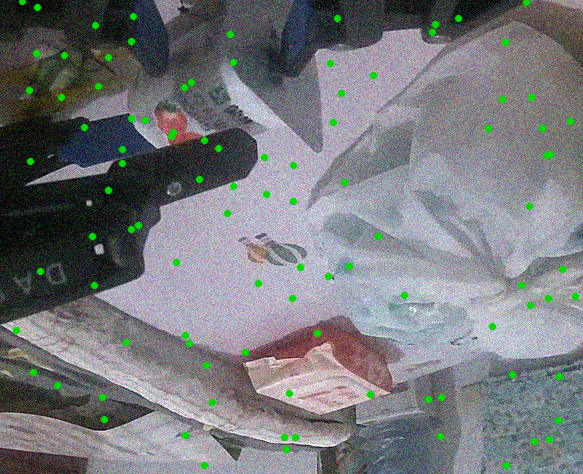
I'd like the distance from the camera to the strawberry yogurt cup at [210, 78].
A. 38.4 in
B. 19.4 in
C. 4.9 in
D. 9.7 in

C

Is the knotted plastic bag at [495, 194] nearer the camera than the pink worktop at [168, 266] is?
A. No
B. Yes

B

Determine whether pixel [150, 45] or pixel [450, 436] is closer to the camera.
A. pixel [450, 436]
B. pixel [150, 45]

B

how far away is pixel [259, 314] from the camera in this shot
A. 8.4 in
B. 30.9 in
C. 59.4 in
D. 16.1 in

D

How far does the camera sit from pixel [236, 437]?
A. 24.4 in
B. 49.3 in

A

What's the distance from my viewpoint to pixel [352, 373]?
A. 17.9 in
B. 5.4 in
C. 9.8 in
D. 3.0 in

A

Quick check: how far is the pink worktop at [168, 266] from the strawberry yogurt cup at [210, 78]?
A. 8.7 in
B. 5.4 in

A

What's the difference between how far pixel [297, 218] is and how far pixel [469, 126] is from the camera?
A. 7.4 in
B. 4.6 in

B

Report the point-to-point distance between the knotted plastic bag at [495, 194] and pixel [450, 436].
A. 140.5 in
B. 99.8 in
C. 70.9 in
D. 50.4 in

C

